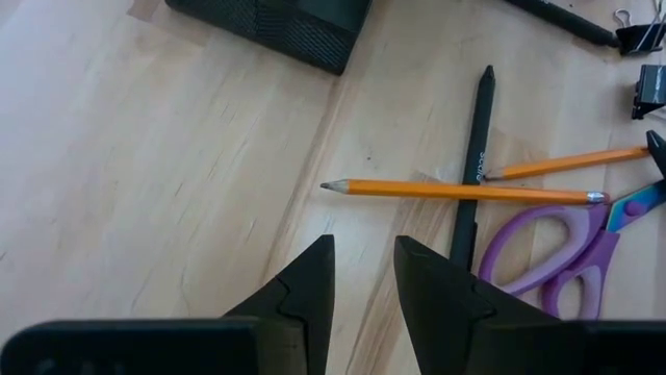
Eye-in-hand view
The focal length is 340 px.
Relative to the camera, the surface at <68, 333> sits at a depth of 3.5 cm.
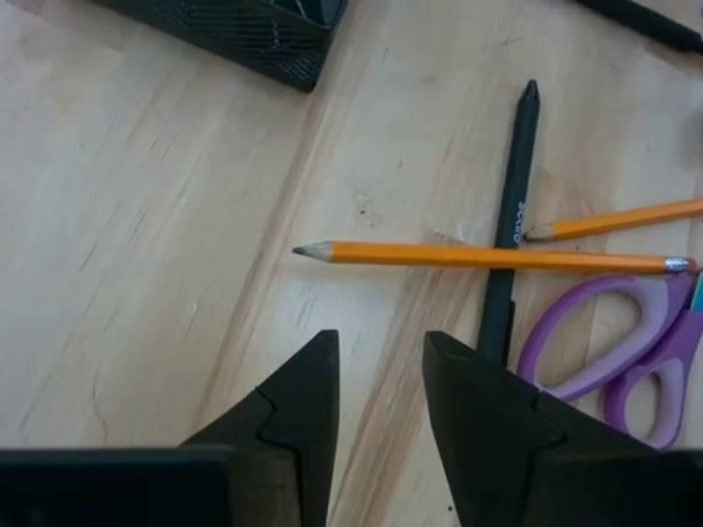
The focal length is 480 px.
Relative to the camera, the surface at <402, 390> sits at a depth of 17.6 cm.
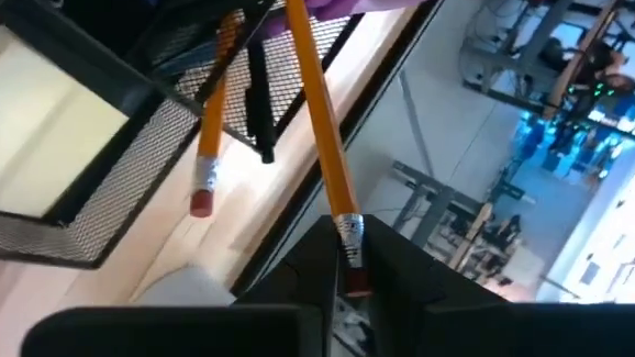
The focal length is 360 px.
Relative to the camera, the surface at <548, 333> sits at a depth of 3.6 cm.
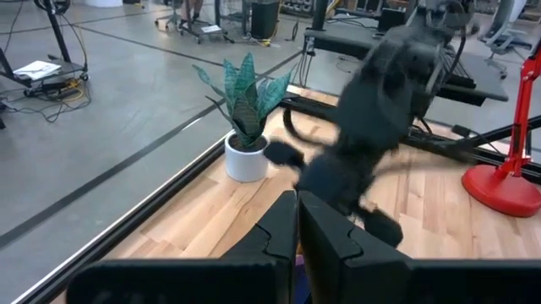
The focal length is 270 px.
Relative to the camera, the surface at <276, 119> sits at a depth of 75.3 cm.
